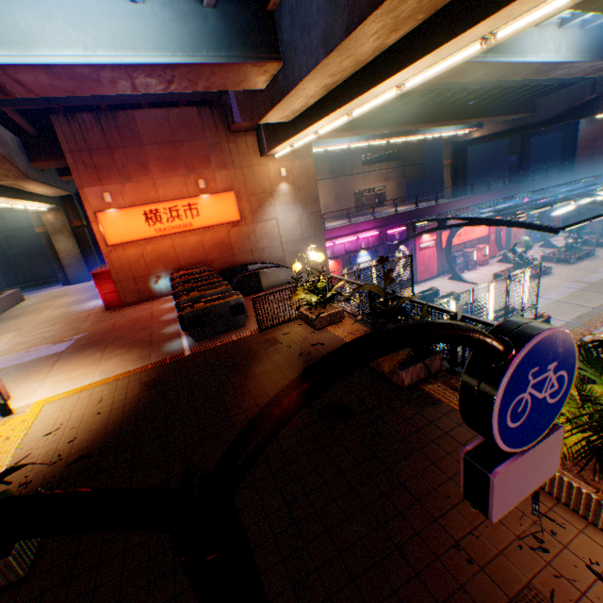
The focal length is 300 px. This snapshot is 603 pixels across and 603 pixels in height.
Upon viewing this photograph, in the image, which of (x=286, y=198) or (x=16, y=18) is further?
(x=286, y=198)

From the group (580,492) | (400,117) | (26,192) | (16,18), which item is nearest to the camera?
(580,492)

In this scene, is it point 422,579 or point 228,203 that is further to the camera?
point 228,203

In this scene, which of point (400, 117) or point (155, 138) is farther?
point (400, 117)

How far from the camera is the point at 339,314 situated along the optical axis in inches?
362

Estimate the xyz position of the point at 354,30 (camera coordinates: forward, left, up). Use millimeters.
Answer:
(6168, -1089, 5542)

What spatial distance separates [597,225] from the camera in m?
36.1

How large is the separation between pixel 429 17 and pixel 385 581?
30.8 feet

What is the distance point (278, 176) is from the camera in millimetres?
17438

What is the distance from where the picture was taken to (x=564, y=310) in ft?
66.2

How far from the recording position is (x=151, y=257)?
1564 centimetres

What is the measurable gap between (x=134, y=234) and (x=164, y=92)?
733cm

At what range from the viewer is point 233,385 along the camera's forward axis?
7012 mm

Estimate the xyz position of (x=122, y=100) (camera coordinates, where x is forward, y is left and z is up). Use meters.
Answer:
(13.73, 8.18, 9.16)

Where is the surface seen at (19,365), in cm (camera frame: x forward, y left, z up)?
(1048, 981, -221)

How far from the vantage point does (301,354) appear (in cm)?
785

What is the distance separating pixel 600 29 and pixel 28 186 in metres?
30.4

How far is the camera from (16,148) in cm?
1421

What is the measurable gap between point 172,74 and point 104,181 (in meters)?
7.87

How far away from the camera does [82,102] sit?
13.2 metres

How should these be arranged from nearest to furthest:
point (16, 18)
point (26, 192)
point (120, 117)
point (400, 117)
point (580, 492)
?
1. point (580, 492)
2. point (16, 18)
3. point (120, 117)
4. point (26, 192)
5. point (400, 117)

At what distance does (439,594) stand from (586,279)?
30692 mm

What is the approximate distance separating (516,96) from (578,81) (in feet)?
16.6
